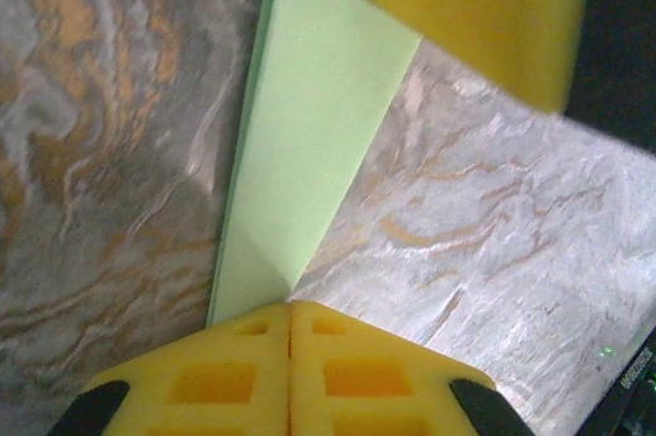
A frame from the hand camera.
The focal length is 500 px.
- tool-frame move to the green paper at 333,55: 1 cm right / 5 cm up / 1 cm forward.
